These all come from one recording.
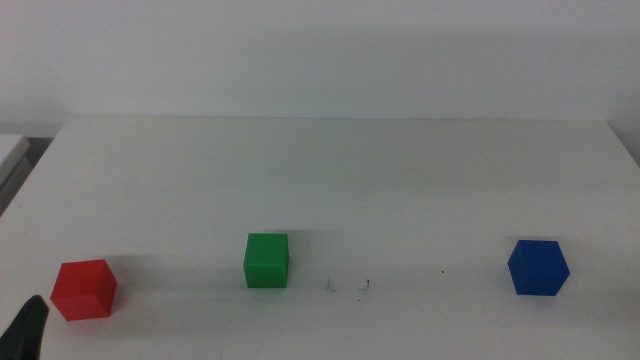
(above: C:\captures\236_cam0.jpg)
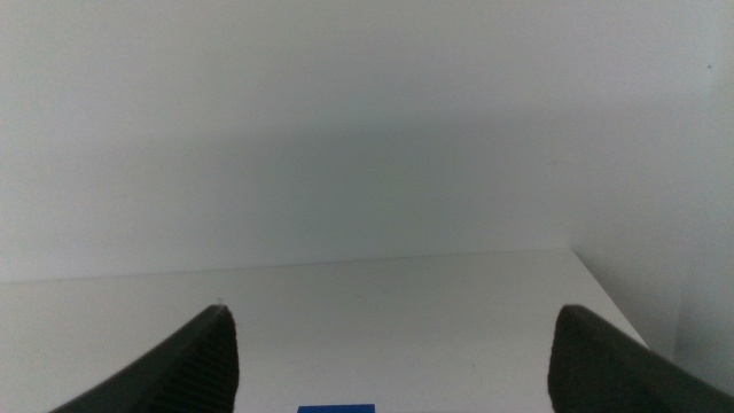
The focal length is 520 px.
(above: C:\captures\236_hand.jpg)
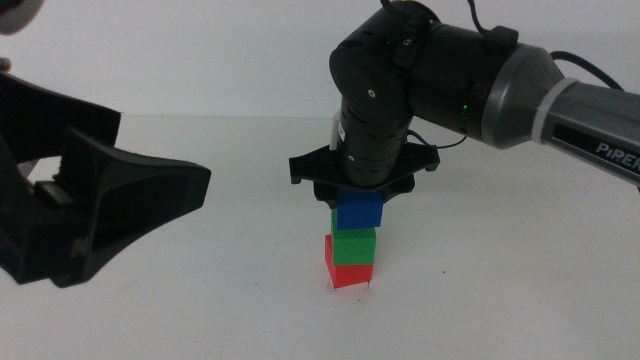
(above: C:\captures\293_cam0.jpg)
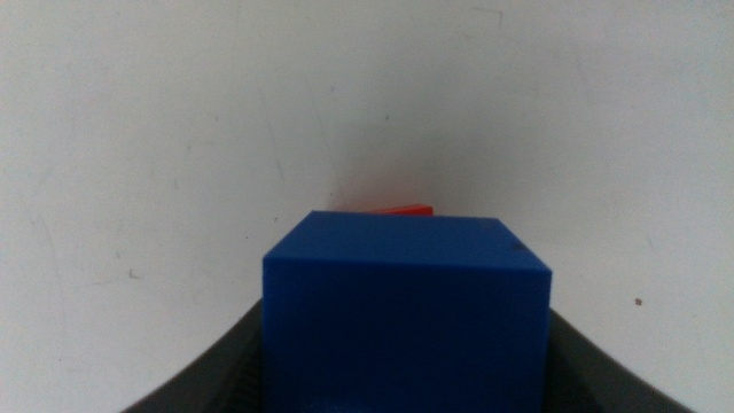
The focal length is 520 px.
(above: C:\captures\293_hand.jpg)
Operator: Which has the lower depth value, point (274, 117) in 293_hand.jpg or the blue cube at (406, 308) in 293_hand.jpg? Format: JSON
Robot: {"answer": "blue cube at (406, 308) in 293_hand.jpg"}
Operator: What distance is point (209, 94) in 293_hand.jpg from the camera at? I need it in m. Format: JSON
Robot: {"answer_m": 0.24}
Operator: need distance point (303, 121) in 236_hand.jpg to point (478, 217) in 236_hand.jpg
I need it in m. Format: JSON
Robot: {"answer_m": 0.25}
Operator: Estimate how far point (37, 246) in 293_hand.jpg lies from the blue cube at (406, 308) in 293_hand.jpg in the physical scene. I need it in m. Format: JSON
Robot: {"answer_m": 0.20}
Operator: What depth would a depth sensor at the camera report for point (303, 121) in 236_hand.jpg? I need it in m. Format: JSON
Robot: {"answer_m": 0.61}
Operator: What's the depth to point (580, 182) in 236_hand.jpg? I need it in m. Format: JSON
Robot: {"answer_m": 0.62}
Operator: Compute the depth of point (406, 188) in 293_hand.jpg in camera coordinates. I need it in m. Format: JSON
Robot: {"answer_m": 0.25}
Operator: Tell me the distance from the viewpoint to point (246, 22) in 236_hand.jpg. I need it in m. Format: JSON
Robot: {"answer_m": 0.58}
